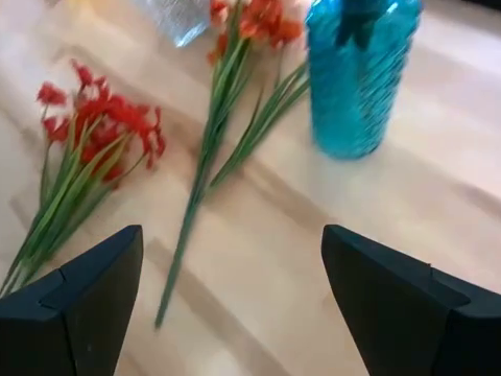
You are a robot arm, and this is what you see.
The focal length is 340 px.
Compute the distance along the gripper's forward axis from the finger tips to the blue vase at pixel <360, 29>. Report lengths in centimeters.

Roughly 9 centimeters.

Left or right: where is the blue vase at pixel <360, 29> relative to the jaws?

Right.

